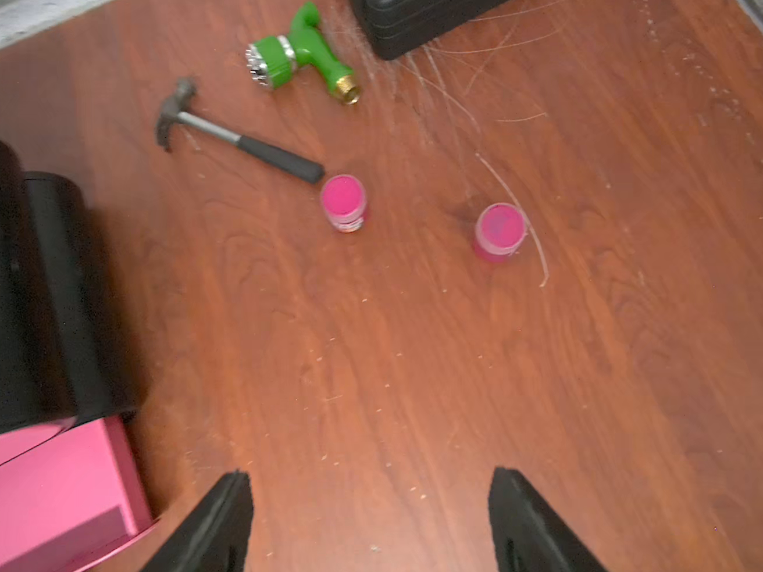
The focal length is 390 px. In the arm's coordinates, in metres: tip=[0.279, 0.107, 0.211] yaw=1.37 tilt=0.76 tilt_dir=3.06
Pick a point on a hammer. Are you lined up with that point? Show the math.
Hammer: at (232, 136)
Where the gripper would land if lowered straight down: (411, 433)
Error right in the picture: about -0.159 m
Error up in the picture: about 0.235 m
Picture right, in the arm's axes = (cos(yaw), sin(yaw)) = (cos(1.37), sin(1.37)) = (0.199, 0.980)
Picture up, in the arm's axes = (-sin(yaw), cos(yaw)) = (-0.980, 0.199)
Move = error right * picture right + error up * picture up = -0.159 * (0.199, 0.980) + 0.235 * (-0.980, 0.199) = (-0.262, -0.109) m
Target = tip + move = (0.279, 0.107) + (-0.262, -0.109) = (0.017, -0.002) m
Distance to move = sqrt((-0.262)^2 + (-0.109)^2) = 0.284 m
Lined up (within 0.02 m)? 0.284 >= 0.02, so no
